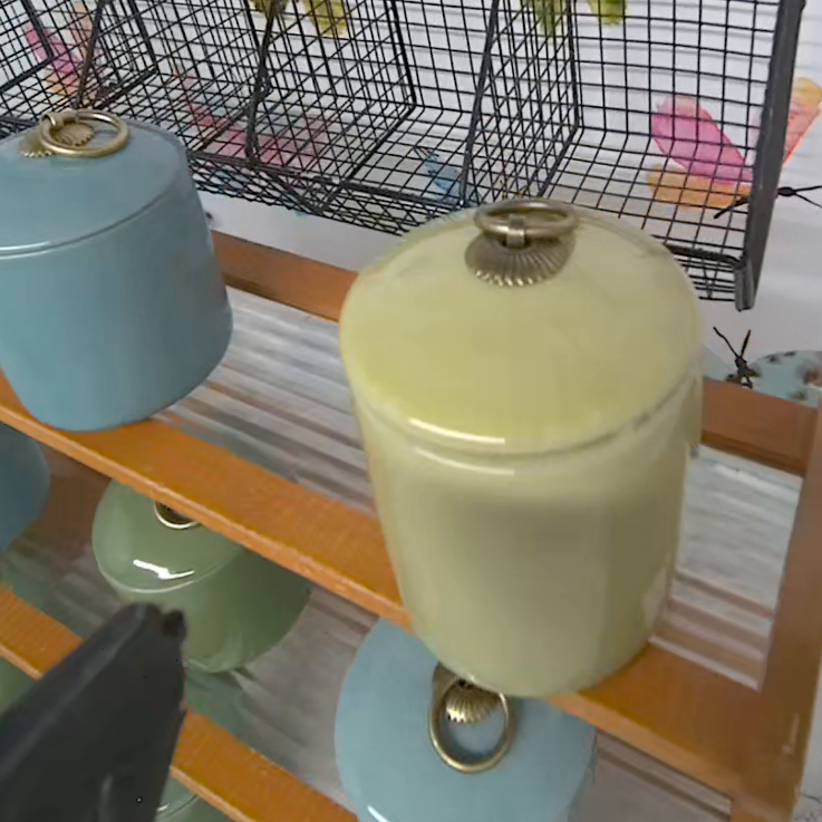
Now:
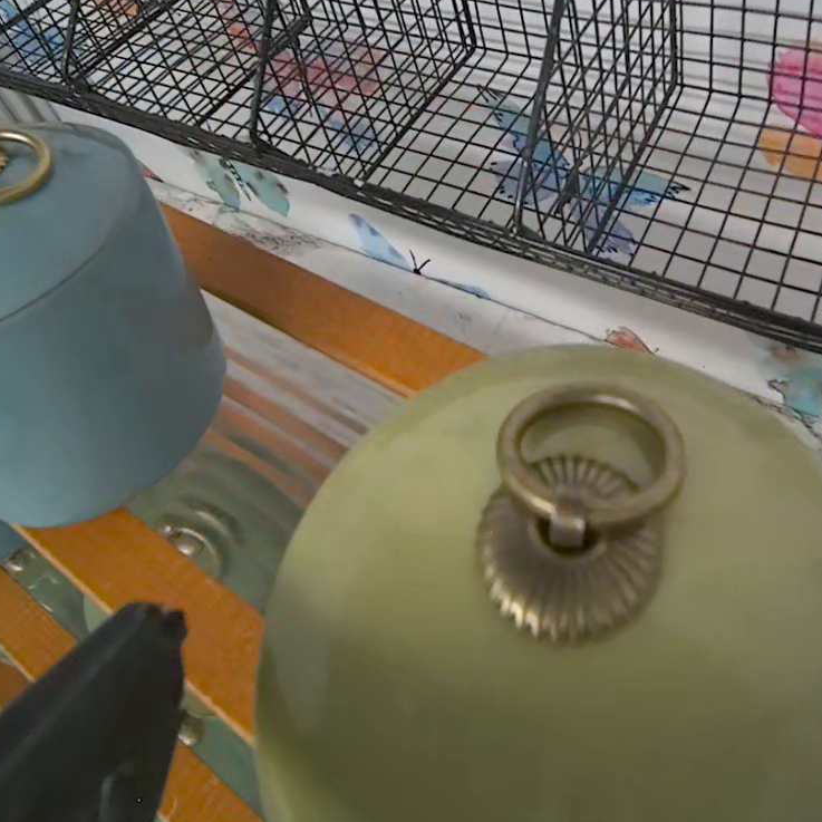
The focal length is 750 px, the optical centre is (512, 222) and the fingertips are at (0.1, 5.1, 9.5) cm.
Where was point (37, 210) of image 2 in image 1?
[119, 163]
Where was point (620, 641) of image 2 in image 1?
[544, 285]
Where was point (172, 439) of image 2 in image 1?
[193, 368]
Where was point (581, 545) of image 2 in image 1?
[523, 244]
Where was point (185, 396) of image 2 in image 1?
[204, 340]
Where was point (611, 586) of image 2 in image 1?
[540, 261]
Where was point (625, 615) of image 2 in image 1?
[547, 274]
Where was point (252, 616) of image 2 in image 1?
[268, 479]
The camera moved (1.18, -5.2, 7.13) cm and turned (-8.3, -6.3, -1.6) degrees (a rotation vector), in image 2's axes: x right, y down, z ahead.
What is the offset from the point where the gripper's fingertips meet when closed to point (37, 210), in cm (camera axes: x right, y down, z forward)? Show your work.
Same point in image 1: (119, 163)
Lens distortion: small
Corrected for the turn = (119, 163) rotated by (8.3, 6.3, 1.6) degrees = (215, 48)
Disparity in x = 215 - 37 = 178 px
Pixels from centre = 215 - 512 = -297 px
Depth = (focal length * move right - pixels from centre * move ahead) / disparity = (750 * 1.18 - (-297) * 7.13) / 178 = (885 - (-2117.61)) / 178 = 3002.61 / 178 = 16.9 cm
Right of the camera = (x - centre x) * depth / focal length = (37 - 512) * 16.9 / 750 = -10.7 cm
Down from the camera = (y - centre y) * depth / focal length = (210 - 222) * 16.9 / 750 = -0.3 cm
From the fingertips = (right, down, depth) - fingertips = (-10.7, -0.3, 16.9) - (0.1, 5.1, 9.5) = (-10.8, -5.4, 7.4) cm
Is that point where the fingertips would close? no
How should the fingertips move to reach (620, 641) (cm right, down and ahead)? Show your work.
Same point in image 1: (544, 285)
Lens distortion: small
Corrected for the turn = (544, 285) rotated by (8.3, 6.3, 1.6) degrees = (627, 178)
Disparity in y = 178 - 641 = -463 px
Pixels from centre = 178 - 222 = -44 px
Depth = (focal length * move down - pixels from centre * move ahead) / disparity = (750 * (-5.2) - (-44) * 7.13) / (-463) = (-3900 - (-313.72)) / (-463) = -3586.28 / (-463) = 7.7 cm
Right of the camera: about 1.1 cm
Down from the camera: about 4.0 cm
From the fingertips = (right, down, depth) - fingertips = (1.1, 4.0, 7.7) - (0.1, 5.1, 9.5) = (1.0, -1.1, -1.8) cm
Is that point where the fingertips would close? maybe
